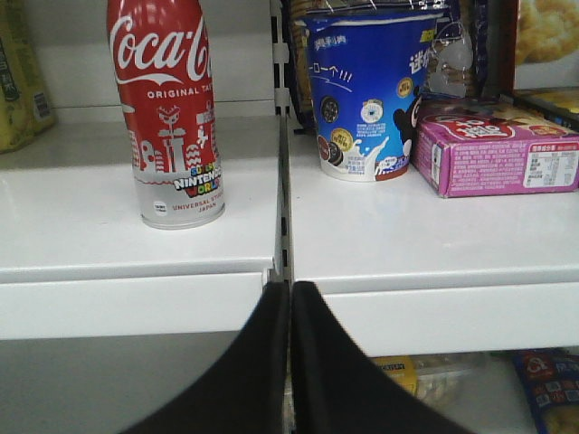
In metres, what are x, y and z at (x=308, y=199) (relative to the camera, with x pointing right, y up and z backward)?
(0.013, 0.002, -0.295)

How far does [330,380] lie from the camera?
72mm

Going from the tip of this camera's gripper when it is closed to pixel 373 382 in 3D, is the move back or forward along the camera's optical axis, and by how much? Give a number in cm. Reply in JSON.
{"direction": "back", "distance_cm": 4.9}

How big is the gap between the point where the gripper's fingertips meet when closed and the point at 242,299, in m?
0.107

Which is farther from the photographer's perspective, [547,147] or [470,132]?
[470,132]

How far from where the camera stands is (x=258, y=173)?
35.4 centimetres

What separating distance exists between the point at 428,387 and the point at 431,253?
277 millimetres

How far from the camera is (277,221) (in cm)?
27.3

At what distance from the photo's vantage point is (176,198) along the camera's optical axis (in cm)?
25.6

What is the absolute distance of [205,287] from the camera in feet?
0.732

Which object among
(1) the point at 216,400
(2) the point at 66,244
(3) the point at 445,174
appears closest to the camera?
(1) the point at 216,400

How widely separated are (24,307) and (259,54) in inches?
15.05

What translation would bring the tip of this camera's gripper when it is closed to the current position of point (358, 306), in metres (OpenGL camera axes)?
(0.031, -0.017, -0.080)

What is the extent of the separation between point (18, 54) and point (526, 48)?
513 mm

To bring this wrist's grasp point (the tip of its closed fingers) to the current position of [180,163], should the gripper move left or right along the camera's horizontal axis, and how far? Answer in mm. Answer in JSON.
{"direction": "left", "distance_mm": 61}

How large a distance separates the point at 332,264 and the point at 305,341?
13.3cm

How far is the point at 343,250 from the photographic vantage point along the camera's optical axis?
231 millimetres

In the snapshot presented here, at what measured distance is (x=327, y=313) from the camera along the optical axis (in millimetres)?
97

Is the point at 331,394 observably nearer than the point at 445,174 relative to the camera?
Yes

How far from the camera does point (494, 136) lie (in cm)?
27.9

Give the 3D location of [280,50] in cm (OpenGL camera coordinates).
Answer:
(-1.2, 17.6, -51.7)

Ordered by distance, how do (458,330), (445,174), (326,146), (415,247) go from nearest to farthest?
1. (458,330)
2. (415,247)
3. (445,174)
4. (326,146)

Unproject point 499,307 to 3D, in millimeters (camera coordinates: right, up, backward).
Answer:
(94, -47, -201)

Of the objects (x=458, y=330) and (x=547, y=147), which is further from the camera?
(x=547, y=147)

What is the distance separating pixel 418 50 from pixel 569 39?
10.18 inches

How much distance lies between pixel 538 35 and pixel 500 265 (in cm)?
33.3

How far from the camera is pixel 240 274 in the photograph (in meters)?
0.223
